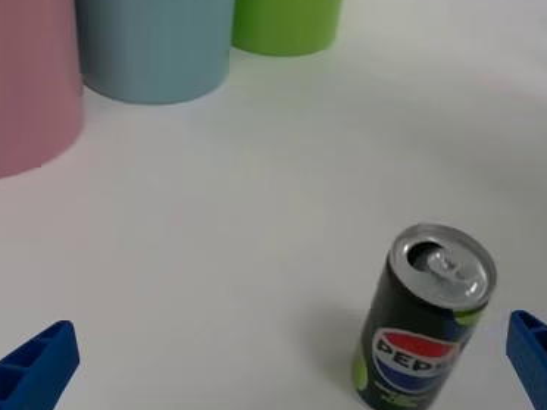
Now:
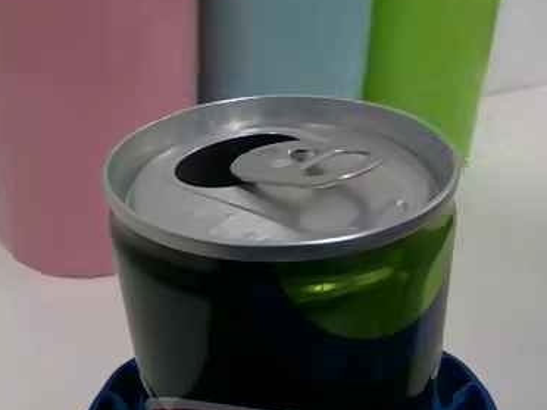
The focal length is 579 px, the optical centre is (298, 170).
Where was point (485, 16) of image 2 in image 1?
out of view
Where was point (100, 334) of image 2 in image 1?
[12, 234]
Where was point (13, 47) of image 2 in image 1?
out of view
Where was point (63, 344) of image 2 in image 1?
out of view
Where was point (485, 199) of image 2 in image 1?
[354, 72]
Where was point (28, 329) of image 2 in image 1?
out of view
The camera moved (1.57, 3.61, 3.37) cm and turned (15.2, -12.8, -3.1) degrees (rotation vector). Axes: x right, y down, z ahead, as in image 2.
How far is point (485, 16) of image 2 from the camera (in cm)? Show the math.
Same point in image 1: out of view, so can't triangulate
Depth ≈ 53.8 cm
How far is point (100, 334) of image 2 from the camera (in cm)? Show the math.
Same point in image 1: (12, 234)
Lens distortion: small
Without the rotation = (12, 234) rotated by (-15.2, 12.8, 3.1) degrees = (141, 374)
Disparity in x = 141 - 100 = 41 px
Pixels from centre = 141 - 298 = -157 px
Depth = (focal length * move right - pixels from centre * move ahead) / disparity = (579 * 1.57 - (-157) * 3.37) / 41 = (909.03 - (-529.09)) / 41 = 1438.12 / 41 = 35.1 cm
